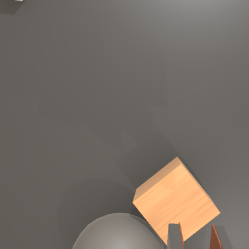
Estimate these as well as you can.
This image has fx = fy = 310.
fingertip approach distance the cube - 2.1 inches.
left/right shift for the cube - 0.2 inches left.
